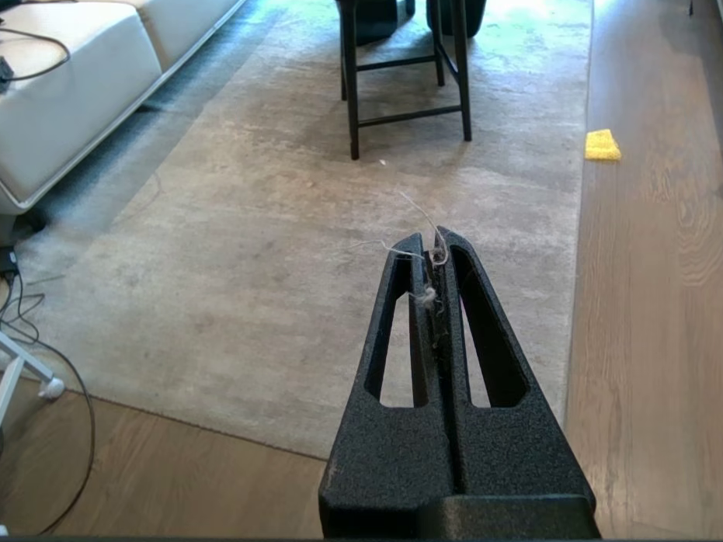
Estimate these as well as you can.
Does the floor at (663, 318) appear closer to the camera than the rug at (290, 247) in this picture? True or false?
True.
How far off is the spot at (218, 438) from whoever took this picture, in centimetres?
115.4 cm.
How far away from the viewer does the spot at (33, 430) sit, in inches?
48.0 in.
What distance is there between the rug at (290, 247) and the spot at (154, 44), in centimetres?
97.7 cm.
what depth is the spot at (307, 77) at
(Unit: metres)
2.104 m.
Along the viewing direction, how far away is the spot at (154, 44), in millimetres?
1848 mm.
